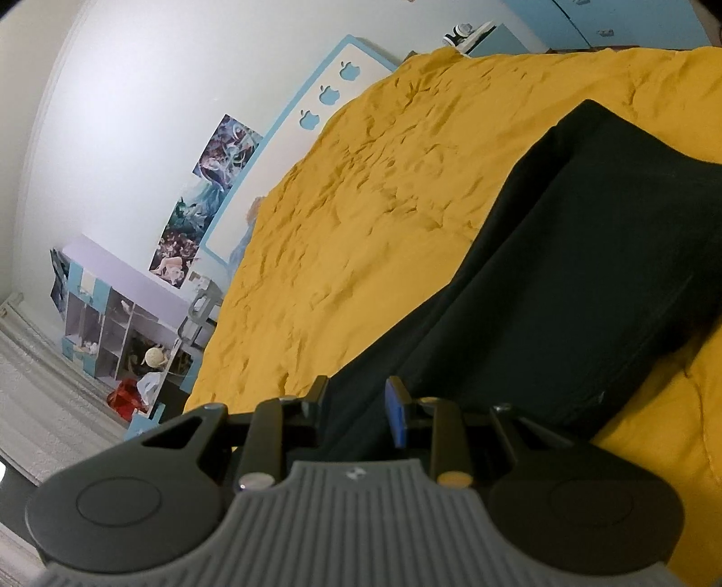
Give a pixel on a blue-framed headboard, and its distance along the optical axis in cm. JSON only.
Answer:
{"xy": [315, 113], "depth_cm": 162.6}

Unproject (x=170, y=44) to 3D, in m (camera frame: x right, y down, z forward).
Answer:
(-1.133, -1.539, 1.332)

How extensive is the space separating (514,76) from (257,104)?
1.633m

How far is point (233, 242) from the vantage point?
2.081 m

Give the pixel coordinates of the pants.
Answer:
(586, 270)

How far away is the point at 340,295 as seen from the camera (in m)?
0.483

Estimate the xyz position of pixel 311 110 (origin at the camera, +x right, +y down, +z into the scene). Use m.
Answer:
(-0.265, -1.042, 1.620)

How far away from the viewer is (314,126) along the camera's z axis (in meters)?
1.664

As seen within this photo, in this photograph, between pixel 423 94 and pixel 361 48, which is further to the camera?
pixel 361 48

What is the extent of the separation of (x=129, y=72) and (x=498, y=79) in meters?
2.193

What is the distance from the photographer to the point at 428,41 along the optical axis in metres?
1.427

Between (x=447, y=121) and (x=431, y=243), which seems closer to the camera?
(x=431, y=243)

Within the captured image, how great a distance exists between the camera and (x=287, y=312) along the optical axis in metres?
0.791

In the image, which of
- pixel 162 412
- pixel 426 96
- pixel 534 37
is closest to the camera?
pixel 426 96

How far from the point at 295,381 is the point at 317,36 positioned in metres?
1.827

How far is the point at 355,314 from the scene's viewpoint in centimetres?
41.9

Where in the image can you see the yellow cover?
(384, 180)

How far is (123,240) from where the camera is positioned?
2.075 metres

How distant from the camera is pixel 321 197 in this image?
3.934 feet

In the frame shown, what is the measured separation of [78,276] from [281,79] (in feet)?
6.571
